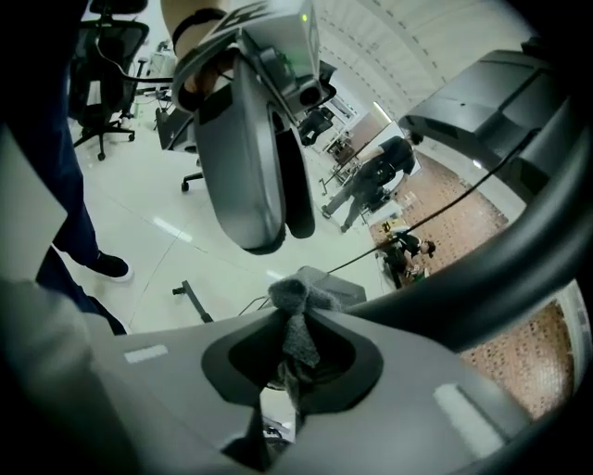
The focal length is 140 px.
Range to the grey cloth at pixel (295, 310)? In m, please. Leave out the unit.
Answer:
0.098
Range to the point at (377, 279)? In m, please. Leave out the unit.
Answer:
2.107
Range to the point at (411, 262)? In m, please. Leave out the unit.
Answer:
2.200
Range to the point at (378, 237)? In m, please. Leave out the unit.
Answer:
2.920
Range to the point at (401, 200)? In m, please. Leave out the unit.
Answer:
2.904
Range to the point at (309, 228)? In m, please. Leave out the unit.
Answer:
0.126
